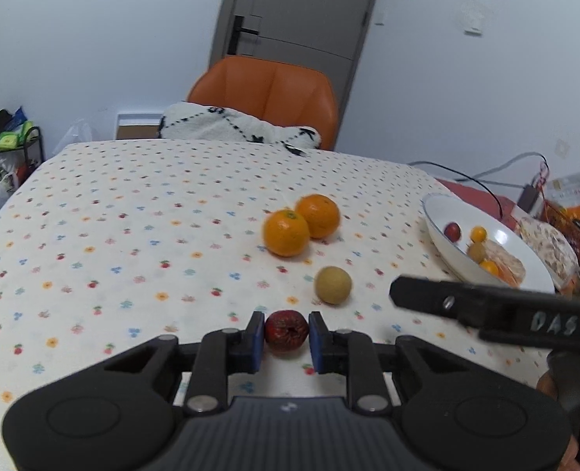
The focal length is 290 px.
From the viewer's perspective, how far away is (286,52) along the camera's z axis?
145.6 centimetres

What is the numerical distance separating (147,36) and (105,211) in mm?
1514

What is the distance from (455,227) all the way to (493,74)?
0.969 metres

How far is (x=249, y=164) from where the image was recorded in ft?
1.319

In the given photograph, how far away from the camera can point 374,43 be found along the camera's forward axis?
1.433 metres

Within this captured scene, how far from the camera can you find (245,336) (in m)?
0.113

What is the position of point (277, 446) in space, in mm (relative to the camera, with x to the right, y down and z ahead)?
(-2, 40, 45)

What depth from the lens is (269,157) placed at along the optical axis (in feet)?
1.459

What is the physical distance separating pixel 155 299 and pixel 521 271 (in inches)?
15.12

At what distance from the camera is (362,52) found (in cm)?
155.2

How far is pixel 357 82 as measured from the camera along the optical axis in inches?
64.23

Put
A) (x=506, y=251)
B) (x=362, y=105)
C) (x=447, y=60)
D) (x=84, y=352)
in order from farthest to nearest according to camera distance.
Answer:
(x=362, y=105), (x=447, y=60), (x=506, y=251), (x=84, y=352)

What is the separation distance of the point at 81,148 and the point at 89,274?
0.305 metres

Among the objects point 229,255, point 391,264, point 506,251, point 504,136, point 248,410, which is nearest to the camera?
point 248,410

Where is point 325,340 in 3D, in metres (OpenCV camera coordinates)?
(0.014, 0.041, 0.108)

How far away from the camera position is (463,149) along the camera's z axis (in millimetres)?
989

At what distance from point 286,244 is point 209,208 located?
0.098 m

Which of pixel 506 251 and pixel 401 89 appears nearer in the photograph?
pixel 506 251

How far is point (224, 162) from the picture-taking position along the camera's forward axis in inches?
15.28

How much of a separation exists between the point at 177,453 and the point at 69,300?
16.6 cm

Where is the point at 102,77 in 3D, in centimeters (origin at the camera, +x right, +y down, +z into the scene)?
(-102.6, -89.0, 117.9)

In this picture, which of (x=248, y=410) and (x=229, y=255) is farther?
(x=229, y=255)

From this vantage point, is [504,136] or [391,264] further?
[504,136]
